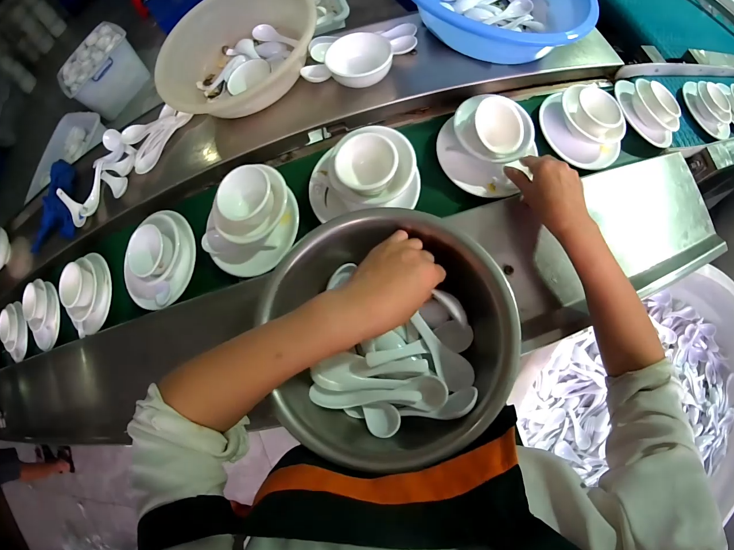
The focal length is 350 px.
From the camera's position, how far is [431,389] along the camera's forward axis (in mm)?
336

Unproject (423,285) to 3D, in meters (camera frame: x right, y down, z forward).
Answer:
(0.048, 0.009, 0.296)

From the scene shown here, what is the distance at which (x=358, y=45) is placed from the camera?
18.13 inches

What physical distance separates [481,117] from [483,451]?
0.387 m

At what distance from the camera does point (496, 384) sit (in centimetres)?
29.8

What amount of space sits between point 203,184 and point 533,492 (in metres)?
0.590

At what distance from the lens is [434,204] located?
48.6cm

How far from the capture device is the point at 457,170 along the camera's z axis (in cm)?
46.1

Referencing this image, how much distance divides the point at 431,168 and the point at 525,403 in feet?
1.911

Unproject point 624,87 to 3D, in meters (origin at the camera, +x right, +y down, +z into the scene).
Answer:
(0.458, -0.336, 0.443)

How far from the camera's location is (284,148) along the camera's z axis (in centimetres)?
51.5

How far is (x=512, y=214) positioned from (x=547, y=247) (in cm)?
8.0

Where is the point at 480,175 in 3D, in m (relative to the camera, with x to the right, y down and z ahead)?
(0.156, -0.137, 0.455)

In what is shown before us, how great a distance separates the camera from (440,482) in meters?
0.236

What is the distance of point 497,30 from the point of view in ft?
1.276

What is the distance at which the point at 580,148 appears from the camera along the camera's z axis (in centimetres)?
44.6

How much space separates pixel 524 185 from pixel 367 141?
0.208 m
